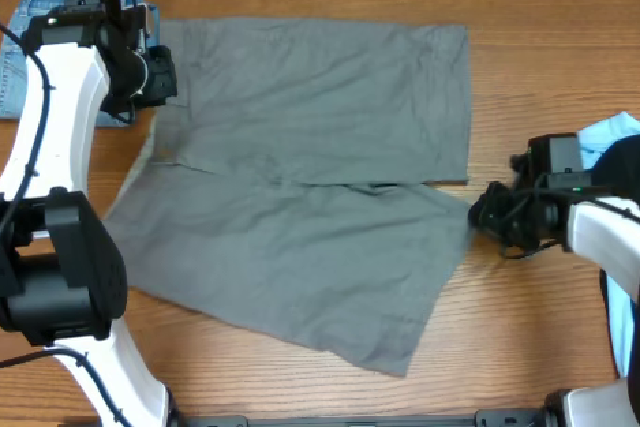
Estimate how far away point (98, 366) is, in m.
0.564
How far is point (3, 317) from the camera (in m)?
0.496
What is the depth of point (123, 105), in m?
0.778
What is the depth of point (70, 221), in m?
0.463
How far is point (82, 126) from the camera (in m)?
0.545
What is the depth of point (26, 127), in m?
0.521
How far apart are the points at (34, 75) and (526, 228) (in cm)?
57.8
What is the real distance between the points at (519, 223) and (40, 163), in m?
0.559
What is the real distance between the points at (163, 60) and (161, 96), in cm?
4.5
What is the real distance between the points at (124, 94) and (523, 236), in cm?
52.6
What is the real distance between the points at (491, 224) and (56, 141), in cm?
54.7
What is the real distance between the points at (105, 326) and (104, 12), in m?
0.309
